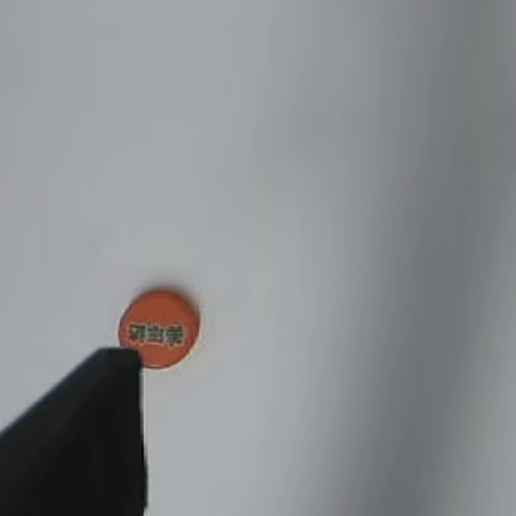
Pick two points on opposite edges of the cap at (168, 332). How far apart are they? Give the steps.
Physical size ≈ 3.1 cm
Endpoints: (132, 299), (191, 353)
Apparent size = sqrt((191 - 132)^2 + (353 - 299)^2) = 80 px
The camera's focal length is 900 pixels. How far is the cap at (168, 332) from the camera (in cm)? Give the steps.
Distance = focal length * physical size / apparent size = 900 * 3.1 / 80 = 34.9 cm
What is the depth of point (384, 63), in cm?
35.9
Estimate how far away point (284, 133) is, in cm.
35.9
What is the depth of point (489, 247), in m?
0.367
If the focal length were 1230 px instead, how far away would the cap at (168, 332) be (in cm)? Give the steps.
Distance = focal length * physical size / apparent size = 1230 * 3.1 / 80 = 47.7 cm
